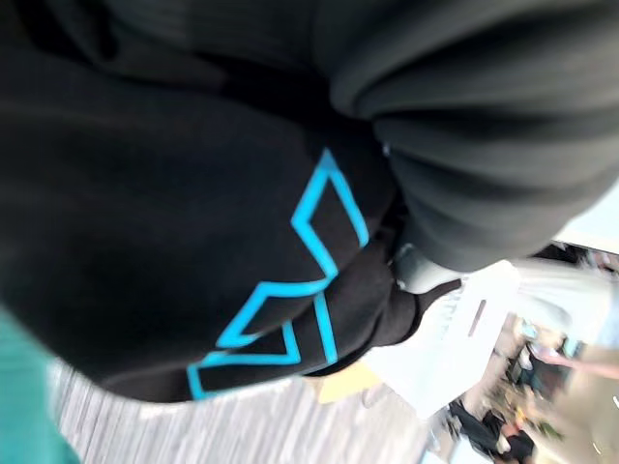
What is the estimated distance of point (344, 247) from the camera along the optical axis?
8.5cm

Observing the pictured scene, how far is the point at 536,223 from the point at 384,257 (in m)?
0.05

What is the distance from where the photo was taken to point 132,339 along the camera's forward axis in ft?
0.22

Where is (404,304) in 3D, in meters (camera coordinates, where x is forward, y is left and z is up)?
(0.134, -0.040, -0.029)

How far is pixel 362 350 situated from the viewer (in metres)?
0.12

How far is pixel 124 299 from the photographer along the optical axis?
0.07m

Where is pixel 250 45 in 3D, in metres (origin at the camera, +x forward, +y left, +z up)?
(0.061, 0.014, 0.041)

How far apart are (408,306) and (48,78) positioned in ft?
0.45

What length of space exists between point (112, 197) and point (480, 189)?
0.08 meters

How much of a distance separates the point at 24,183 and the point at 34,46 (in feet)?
0.09

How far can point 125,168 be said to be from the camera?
6.6 cm

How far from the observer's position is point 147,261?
69mm

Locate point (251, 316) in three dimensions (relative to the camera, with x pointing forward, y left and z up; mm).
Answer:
(79, 18, -20)

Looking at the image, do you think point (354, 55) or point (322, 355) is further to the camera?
point (322, 355)

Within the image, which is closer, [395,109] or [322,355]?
[395,109]

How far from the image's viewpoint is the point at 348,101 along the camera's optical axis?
6.5 cm

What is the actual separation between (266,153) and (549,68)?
0.183ft

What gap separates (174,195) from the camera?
7.0cm

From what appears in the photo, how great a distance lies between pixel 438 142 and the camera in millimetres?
60
